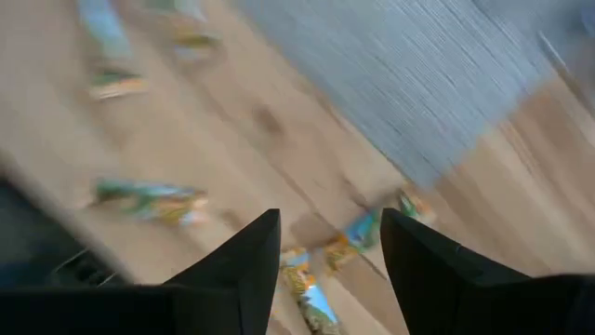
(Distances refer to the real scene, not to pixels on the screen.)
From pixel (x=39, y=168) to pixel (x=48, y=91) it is 3 inches.
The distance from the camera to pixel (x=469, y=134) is 12 inches.
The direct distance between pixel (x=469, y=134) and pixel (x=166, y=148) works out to 13 inches.
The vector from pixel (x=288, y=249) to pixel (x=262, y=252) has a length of 11 inches.
